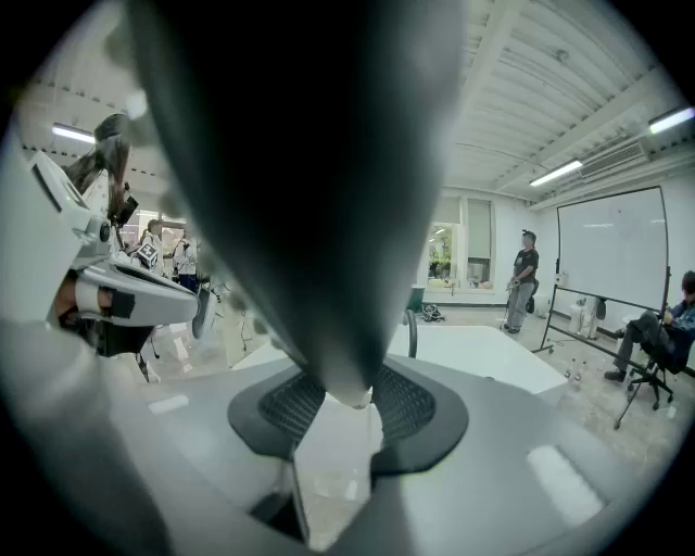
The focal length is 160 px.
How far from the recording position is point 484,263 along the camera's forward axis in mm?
3245

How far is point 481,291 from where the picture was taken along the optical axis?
3158 millimetres

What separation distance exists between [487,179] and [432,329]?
3.697 m

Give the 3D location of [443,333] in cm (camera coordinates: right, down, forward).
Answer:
(64.8, 39.1, 101.8)

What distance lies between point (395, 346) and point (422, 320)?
67.47 inches

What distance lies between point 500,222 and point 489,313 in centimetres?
208.9

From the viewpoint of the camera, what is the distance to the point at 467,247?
10.394ft

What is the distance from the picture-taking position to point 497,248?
117.34 inches

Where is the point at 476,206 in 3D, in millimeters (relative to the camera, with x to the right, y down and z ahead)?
(2890, -1615, 3060)

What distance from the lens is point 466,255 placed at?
318.7 centimetres

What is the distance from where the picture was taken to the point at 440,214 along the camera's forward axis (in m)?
3.236

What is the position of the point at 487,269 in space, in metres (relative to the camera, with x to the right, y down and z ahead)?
(3.257, -0.180, 3.253)

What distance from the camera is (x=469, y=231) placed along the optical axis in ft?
10.398

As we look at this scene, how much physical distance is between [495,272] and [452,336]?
11.051ft

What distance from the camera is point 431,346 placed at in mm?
1017

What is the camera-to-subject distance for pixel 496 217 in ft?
9.505
